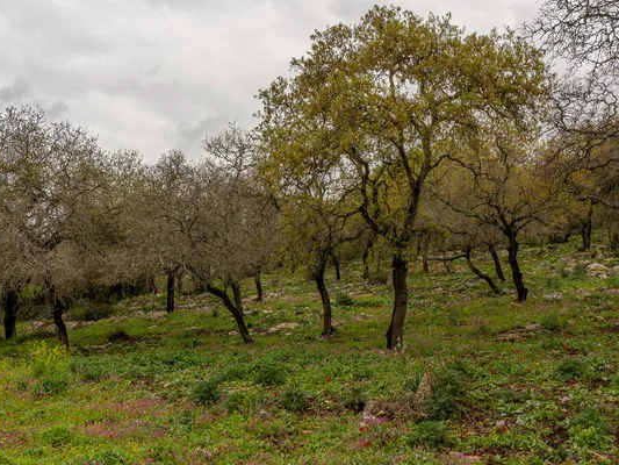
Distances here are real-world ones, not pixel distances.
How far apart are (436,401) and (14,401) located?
11909 mm

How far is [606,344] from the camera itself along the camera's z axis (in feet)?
46.5

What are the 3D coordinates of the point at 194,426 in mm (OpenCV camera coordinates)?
(-2616, 4401, 10110)

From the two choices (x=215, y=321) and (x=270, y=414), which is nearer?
(x=270, y=414)

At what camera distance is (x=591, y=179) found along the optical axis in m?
26.4

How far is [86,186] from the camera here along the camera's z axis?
22.8 meters

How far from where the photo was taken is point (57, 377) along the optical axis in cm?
1498

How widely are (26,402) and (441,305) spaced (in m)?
21.1

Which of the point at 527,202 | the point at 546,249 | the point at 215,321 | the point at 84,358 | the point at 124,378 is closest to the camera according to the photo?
the point at 124,378

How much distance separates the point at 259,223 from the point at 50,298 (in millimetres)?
11500

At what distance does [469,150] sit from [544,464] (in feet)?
53.0

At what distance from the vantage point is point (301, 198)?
728 inches

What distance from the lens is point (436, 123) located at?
52.4 ft

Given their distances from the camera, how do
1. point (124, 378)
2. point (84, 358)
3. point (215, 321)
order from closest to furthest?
point (124, 378)
point (84, 358)
point (215, 321)

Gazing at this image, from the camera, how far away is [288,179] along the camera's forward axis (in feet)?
57.3

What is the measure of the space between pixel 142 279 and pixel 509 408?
1372 inches

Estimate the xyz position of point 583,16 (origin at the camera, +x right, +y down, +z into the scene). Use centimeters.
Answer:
(720, -566, 1149)

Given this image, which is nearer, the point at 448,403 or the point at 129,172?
the point at 448,403

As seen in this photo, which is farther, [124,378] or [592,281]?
[592,281]

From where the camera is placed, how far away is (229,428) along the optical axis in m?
9.78

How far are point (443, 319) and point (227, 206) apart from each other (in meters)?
12.4

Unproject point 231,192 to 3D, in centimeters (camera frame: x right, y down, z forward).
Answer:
(-408, -211, 2328)

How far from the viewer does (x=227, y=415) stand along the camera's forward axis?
10.7m
